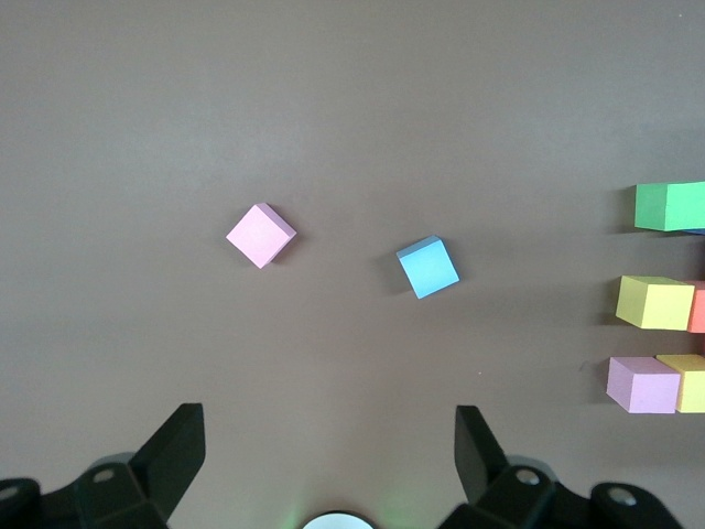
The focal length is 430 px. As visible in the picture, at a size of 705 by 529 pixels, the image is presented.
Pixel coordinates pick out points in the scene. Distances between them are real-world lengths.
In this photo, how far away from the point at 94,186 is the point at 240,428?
0.426 meters

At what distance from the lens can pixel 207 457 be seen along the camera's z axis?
0.689m

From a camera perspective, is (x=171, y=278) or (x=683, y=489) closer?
(x=171, y=278)

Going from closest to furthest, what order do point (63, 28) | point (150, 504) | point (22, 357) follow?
1. point (150, 504)
2. point (63, 28)
3. point (22, 357)

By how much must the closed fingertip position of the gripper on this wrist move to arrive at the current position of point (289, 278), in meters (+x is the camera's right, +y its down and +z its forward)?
(-0.088, -0.049, 0.468)

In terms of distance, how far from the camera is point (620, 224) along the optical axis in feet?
1.993

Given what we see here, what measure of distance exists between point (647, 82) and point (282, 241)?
53.6cm

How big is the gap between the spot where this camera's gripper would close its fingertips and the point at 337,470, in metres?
0.587

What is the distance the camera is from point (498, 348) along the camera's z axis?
2.117 feet

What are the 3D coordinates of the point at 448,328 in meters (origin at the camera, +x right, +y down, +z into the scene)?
(0.139, 0.090, 0.641)

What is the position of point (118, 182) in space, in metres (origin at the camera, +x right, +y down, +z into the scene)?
(-0.342, -0.125, 0.611)

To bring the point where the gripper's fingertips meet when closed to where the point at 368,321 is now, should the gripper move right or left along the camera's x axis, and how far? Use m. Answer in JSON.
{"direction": "right", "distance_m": 0.029}

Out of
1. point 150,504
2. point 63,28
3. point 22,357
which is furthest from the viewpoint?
point 22,357

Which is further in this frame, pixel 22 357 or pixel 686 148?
pixel 22 357

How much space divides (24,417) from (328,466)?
0.497 meters

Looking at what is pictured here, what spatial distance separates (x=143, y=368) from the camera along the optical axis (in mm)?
663

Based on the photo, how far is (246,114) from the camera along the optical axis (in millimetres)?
590

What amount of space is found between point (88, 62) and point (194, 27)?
0.156 meters

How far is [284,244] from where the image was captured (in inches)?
22.43

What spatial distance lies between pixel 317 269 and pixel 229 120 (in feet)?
0.794

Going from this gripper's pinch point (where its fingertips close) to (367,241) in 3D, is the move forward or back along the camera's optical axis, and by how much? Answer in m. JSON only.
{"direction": "forward", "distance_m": 0.455}

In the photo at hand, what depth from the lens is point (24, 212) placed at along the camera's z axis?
2.039ft

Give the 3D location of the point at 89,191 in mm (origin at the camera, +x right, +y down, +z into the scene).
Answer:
(-386, -113, 614)

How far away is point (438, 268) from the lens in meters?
0.561

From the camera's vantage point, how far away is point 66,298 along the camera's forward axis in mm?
645

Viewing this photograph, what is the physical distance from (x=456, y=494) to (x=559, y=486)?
2.208ft

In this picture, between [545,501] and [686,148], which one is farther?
[686,148]
